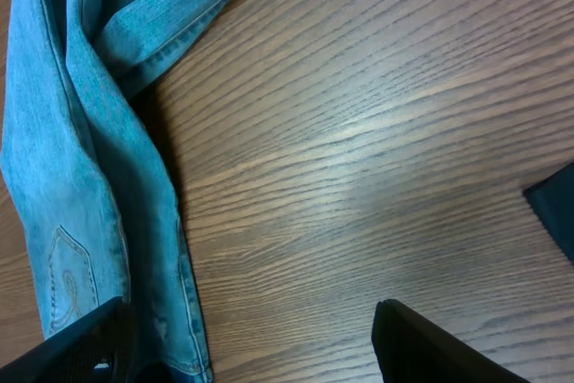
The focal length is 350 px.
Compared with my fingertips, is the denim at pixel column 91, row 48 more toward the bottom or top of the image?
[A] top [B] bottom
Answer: [A] top
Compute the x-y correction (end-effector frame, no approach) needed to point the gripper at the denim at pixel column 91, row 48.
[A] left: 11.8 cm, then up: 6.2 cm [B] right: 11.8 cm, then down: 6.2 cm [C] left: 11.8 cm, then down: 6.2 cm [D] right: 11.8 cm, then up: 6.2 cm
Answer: [A] left: 11.8 cm, then up: 6.2 cm
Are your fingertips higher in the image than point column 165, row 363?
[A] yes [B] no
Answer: [A] yes
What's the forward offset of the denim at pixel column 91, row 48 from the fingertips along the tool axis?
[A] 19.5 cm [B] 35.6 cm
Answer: [A] 19.5 cm
